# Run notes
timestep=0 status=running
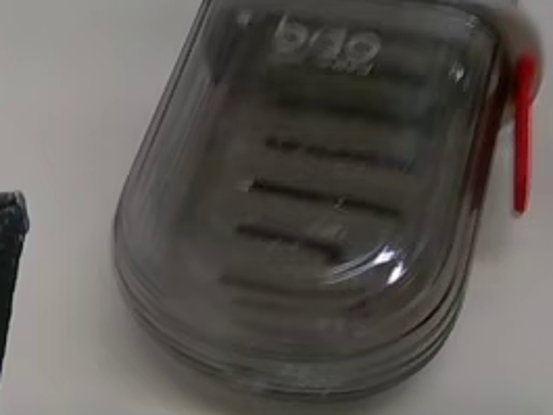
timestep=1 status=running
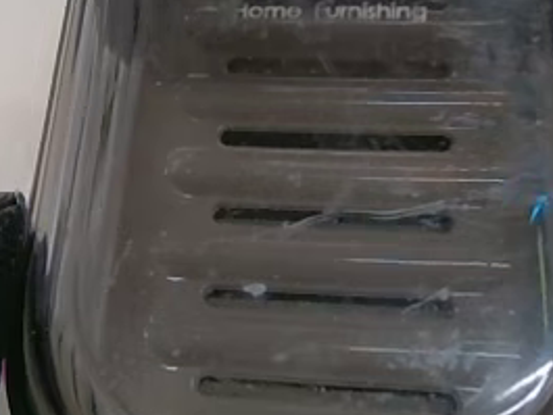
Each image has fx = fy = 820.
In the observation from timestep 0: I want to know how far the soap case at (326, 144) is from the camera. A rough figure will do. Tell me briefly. Somewhere near 155 mm.
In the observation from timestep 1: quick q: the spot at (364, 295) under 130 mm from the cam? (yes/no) Yes.
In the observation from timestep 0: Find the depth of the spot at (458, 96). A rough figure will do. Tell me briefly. It's 157 mm away.
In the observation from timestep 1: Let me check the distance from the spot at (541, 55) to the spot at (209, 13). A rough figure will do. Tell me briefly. 37 mm or so.
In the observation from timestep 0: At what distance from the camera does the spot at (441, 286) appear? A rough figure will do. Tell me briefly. 145 mm.
